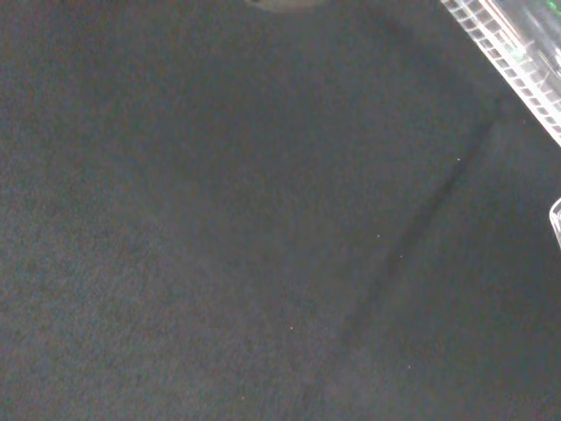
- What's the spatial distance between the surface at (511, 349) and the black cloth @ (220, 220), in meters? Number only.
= 0.184
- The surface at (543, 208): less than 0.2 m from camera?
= no
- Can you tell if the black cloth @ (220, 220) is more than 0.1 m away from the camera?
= yes
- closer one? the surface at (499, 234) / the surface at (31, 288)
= surface at (31, 288)
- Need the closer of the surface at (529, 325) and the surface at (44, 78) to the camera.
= surface at (44, 78)
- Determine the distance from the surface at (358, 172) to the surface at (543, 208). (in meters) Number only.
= 0.112
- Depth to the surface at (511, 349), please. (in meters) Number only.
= 0.310
